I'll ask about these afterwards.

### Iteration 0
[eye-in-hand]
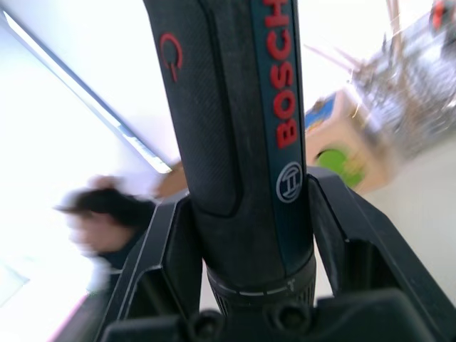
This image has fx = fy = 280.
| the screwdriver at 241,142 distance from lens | 64 millimetres. |
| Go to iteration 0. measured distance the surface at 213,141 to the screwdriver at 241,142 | 7 millimetres. |

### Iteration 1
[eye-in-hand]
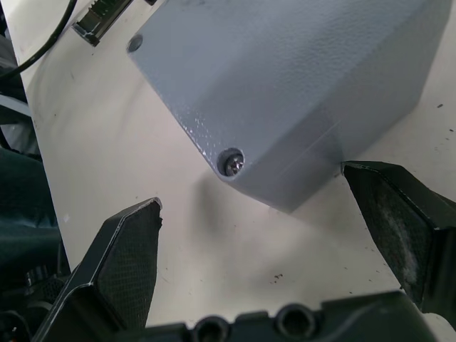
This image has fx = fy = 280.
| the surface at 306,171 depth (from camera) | 93 millimetres. |

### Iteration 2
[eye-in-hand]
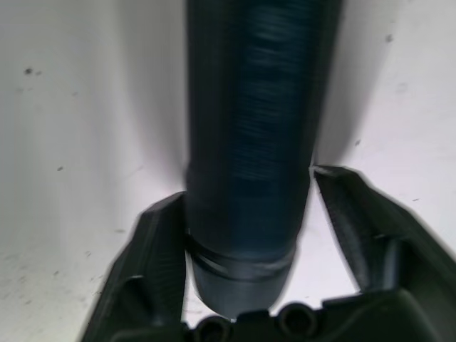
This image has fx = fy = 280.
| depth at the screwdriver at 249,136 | 68 millimetres. |
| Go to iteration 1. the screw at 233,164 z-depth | 72 millimetres. |

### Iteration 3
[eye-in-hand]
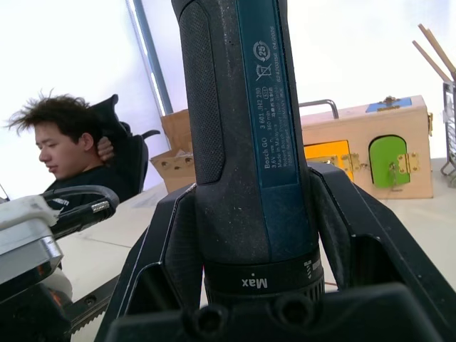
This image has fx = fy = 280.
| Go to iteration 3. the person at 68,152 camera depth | 890 millimetres. |
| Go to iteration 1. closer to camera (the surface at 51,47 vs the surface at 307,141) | The surface at 307,141. |
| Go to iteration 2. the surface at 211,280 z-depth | 96 millimetres. |
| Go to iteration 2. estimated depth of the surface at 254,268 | 89 millimetres. |
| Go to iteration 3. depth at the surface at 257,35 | 75 millimetres. |
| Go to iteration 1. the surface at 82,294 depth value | 61 millimetres. |
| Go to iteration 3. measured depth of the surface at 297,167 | 78 millimetres. |
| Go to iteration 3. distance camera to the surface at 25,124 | 896 millimetres. |
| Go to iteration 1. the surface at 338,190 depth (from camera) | 110 millimetres. |
